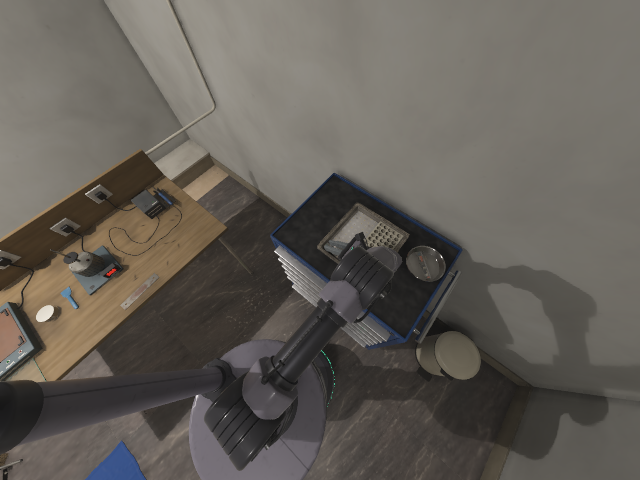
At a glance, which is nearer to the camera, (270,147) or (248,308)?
(270,147)

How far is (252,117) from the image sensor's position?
1.365 m

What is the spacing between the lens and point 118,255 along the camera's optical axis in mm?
1259

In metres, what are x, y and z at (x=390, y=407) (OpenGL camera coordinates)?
(0.460, -1.094, -1.545)

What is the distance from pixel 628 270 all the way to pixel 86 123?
3020mm

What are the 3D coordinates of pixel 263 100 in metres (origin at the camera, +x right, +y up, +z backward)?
(-0.282, 0.696, -1.180)

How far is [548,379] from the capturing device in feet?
4.287

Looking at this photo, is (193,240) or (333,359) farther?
(333,359)

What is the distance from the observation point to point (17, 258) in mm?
1161

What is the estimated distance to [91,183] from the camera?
1.231m

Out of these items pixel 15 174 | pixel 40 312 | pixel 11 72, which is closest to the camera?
pixel 40 312

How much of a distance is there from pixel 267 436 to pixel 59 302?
1.405m

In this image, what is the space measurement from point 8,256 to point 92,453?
1309mm

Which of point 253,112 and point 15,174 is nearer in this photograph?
point 253,112

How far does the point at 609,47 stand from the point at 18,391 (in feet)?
3.057

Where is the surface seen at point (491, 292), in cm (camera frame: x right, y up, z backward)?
(79.3, -24.3, -109.4)

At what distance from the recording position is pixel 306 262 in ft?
3.203

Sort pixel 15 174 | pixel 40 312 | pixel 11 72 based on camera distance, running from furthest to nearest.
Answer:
pixel 15 174
pixel 11 72
pixel 40 312

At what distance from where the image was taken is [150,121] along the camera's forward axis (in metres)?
2.118

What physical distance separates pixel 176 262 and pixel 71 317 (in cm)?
50.9

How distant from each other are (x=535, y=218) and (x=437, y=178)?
30.7 cm

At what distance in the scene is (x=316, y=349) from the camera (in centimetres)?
43.5

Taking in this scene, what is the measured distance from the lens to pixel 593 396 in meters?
1.140
